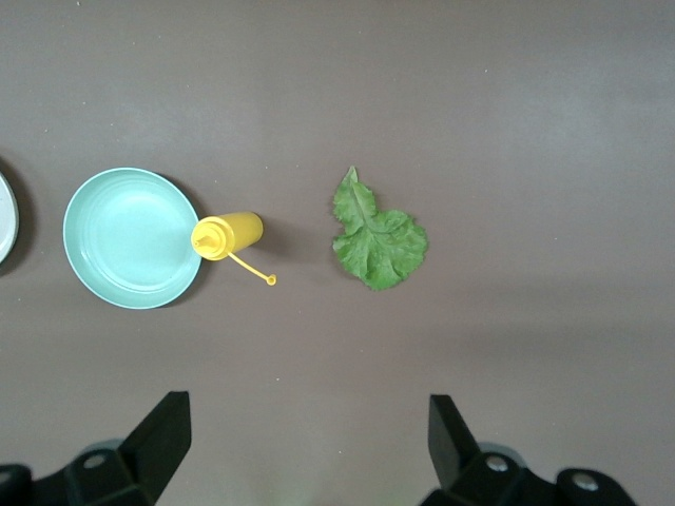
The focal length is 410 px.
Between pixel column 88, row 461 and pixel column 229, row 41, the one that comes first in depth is pixel column 88, row 461.
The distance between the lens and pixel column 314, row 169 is 0.560 metres.
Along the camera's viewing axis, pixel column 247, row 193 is 0.569 metres out.
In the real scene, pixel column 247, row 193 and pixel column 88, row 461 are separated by 0.490 metres, point to point.
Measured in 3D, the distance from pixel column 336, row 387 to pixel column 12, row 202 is 0.533 metres.
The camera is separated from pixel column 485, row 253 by 0.567 metres.
